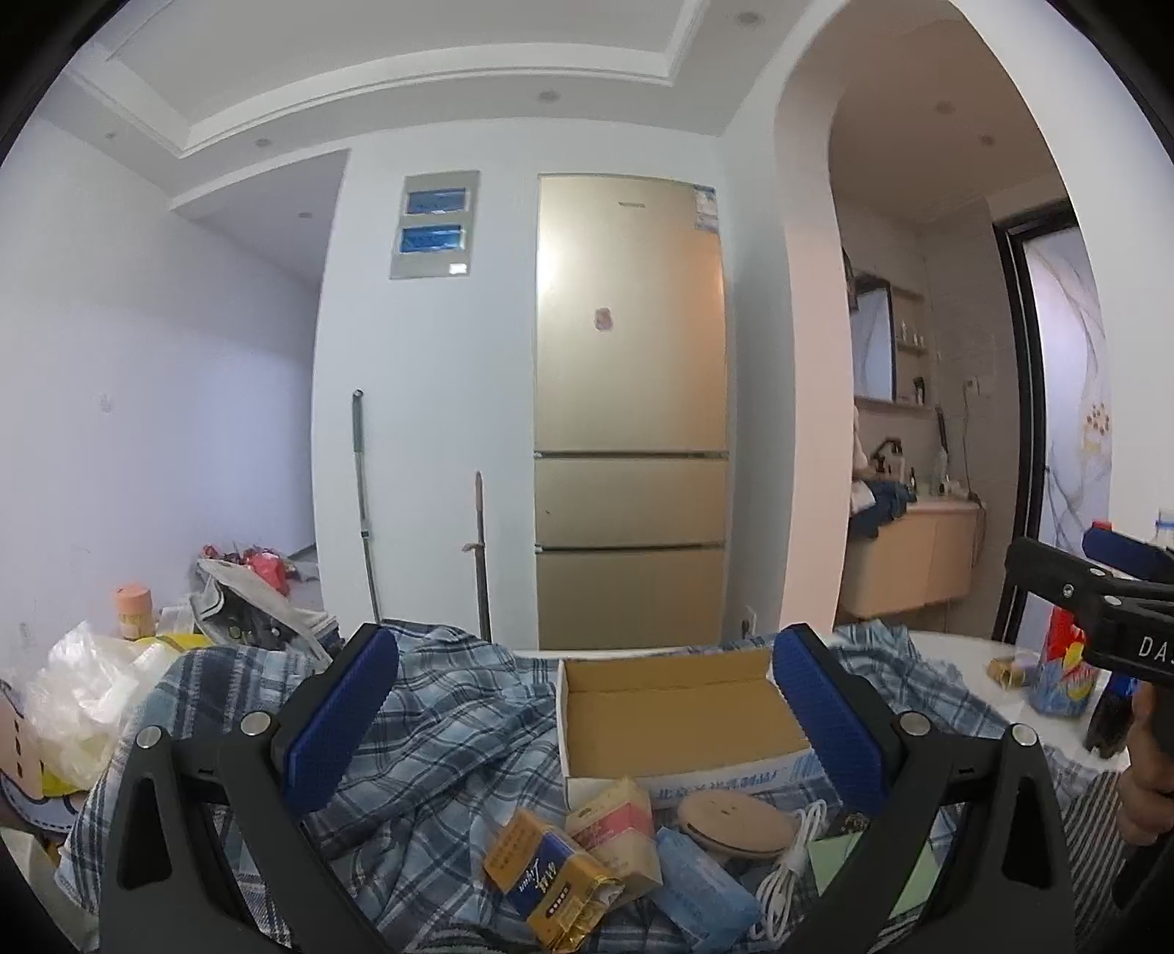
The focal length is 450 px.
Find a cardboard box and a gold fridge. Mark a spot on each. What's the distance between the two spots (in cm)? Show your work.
Cardboard box: pixel (674, 723), depth ≈ 38.3 cm
Gold fridge: pixel (629, 379), depth ≈ 114.0 cm
Gap across the image ≈ 51.8 cm
Depth gap = 114.0 - 38.3 = 75.7 cm
Straight-line distance = √(gap across the image² + depth gap²) = √(51.8² + 75.7²) = 91.7 cm
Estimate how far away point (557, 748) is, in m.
0.343
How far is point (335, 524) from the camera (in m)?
1.611
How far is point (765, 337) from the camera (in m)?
1.428
